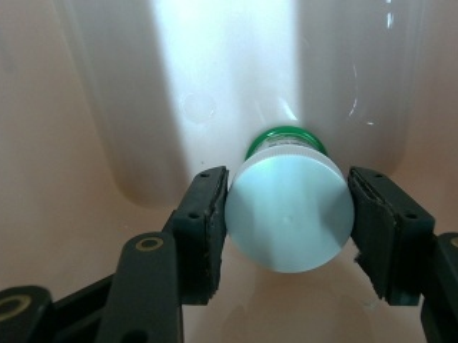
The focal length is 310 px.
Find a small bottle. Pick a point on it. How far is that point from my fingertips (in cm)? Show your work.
Where the fingertips would meet: at (284, 189), depth ≈ 11.2 cm
Small bottle: at (289, 215), depth ≈ 8.7 cm
Forward = object depth - fingertip depth = 8.7 - 11.2 = -2.5 cm
Right of the fingertips ≈ 0.0 cm
Down from the fingertips ≈ 0.6 cm
Distance = √(forward² + right² + down²) = √((-2.5)² + 0.0² + 0.6²) = 2.6 cm
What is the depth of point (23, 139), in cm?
14.0
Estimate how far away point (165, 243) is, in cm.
6.8
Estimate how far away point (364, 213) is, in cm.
8.5
